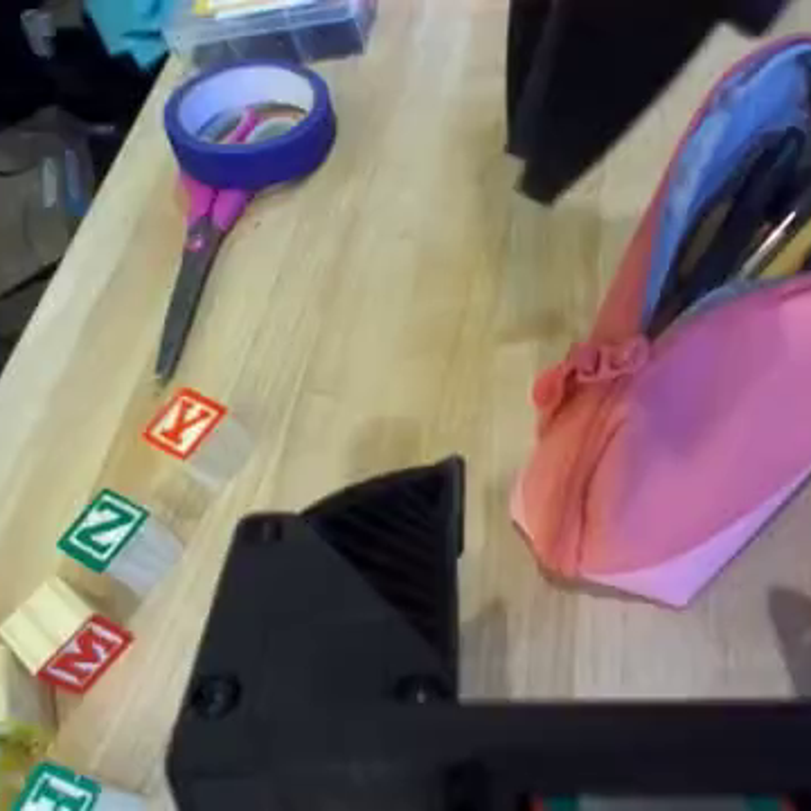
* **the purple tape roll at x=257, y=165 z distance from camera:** 46 cm
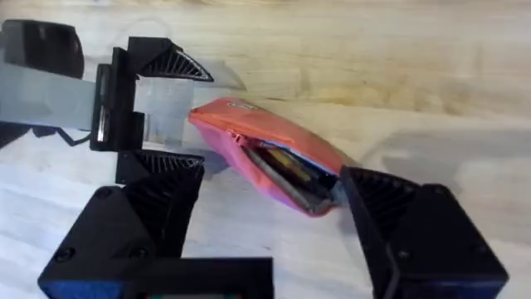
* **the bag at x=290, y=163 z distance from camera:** 37 cm
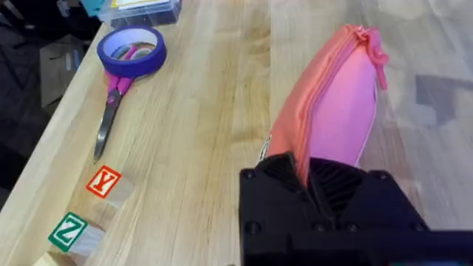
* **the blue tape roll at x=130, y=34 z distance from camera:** 43 cm
